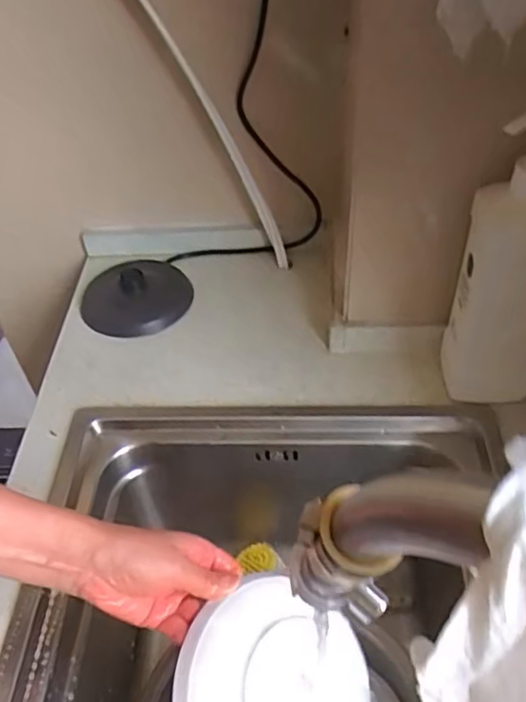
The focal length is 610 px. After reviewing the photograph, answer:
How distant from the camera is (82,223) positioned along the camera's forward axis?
32.55 inches

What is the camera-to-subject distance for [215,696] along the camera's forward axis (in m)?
0.39

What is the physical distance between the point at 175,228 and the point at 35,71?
0.23 metres

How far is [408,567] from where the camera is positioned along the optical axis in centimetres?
69.0

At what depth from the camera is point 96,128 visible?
749 mm

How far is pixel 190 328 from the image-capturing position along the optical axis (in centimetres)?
73.2

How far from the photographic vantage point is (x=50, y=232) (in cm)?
84.7

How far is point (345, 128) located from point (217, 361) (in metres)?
0.47

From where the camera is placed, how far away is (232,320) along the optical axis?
2.460ft

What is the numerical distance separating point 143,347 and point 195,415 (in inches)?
4.80

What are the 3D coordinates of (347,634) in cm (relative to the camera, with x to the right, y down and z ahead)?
(6.6, 22.3, 46.7)

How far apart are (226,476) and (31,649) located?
31.4 centimetres

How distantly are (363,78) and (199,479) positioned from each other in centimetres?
55.9

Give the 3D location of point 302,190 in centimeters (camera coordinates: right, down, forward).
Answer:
(4.6, -18.8, 74.8)

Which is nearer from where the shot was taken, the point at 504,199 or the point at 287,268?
the point at 504,199

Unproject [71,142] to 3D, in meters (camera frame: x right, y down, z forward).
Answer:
(-0.234, -0.252, 0.769)

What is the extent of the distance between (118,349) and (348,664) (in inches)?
16.75

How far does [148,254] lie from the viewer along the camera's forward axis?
2.717 ft

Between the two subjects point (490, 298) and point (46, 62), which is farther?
point (46, 62)

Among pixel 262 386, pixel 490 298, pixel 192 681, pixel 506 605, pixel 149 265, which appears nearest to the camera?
pixel 506 605

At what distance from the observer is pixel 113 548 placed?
407mm

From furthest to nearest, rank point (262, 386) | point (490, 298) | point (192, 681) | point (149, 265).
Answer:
point (149, 265) > point (262, 386) > point (490, 298) > point (192, 681)
